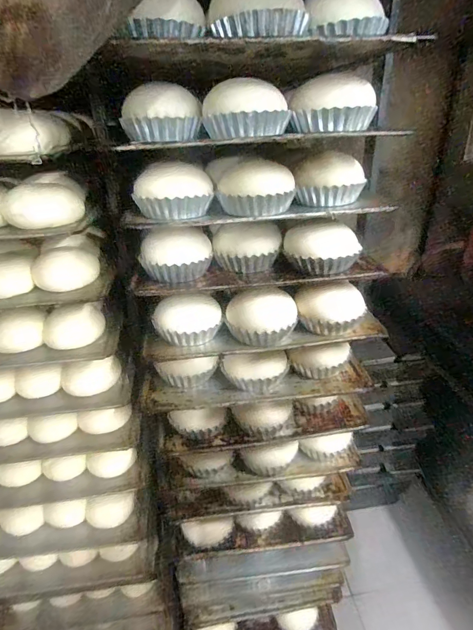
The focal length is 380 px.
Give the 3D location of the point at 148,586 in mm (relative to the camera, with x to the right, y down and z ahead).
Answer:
(-176, 539, 761)

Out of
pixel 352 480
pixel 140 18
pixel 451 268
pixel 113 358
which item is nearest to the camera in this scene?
pixel 140 18

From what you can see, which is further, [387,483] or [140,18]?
[387,483]

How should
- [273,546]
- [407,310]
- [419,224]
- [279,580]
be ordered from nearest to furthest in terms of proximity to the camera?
1. [273,546]
2. [279,580]
3. [407,310]
4. [419,224]

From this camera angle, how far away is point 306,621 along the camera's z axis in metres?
0.848

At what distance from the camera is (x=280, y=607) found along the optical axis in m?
0.825

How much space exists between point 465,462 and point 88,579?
3.977 feet

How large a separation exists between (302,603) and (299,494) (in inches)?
14.25

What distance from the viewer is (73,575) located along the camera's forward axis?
0.692 meters

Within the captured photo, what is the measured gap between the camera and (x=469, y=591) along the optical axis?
1.298 metres

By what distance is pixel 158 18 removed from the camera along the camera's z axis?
0.332m

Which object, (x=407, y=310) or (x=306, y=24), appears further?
(x=407, y=310)

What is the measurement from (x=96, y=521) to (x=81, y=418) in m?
0.184

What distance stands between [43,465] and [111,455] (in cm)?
11.0

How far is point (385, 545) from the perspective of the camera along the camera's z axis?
4.720ft

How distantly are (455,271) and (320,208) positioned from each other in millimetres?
712

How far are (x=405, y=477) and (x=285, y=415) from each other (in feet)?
3.691

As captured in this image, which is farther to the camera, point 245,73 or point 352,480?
point 352,480

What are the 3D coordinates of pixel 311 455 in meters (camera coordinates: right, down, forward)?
(0.124, 0.233, 0.636)

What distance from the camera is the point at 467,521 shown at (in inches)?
51.94

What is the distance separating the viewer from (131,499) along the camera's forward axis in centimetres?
65.1

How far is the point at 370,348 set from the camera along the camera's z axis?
1.325 m

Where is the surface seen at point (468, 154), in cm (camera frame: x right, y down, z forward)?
(65.1, -45.0, 105.8)
